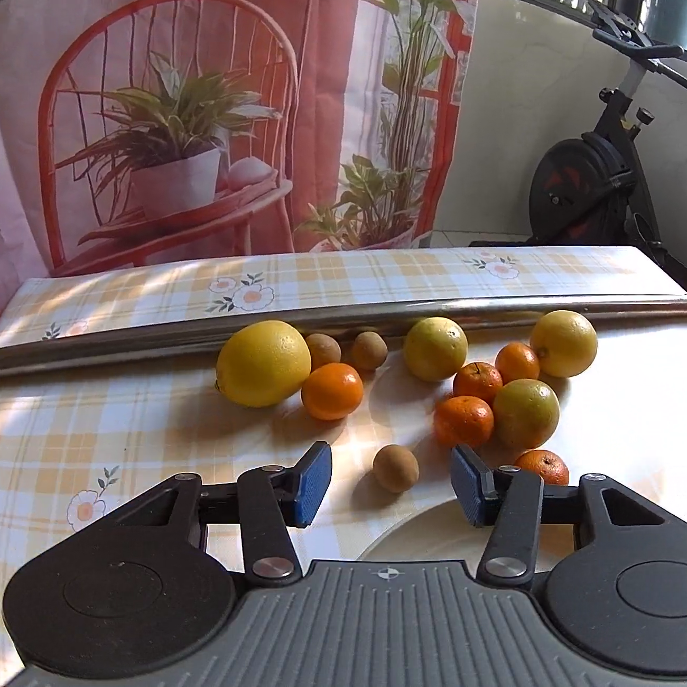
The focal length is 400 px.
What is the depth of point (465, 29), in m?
0.667
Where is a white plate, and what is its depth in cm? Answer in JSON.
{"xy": [438, 532], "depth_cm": 18.8}
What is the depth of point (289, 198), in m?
0.655
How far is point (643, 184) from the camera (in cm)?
85.8
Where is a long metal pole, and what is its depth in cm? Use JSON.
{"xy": [151, 342], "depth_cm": 25.4}
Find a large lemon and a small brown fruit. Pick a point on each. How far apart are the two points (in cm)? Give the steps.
Large lemon: pixel (265, 361), depth ≈ 22.7 cm
Small brown fruit: pixel (395, 463), depth ≈ 21.8 cm
Gap across the image ≈ 9.6 cm
Depth gap = 22.7 - 21.8 = 0.9 cm
Total distance = √(gap across the image² + depth gap²) = √(9.6² + 0.9²) = 9.6 cm
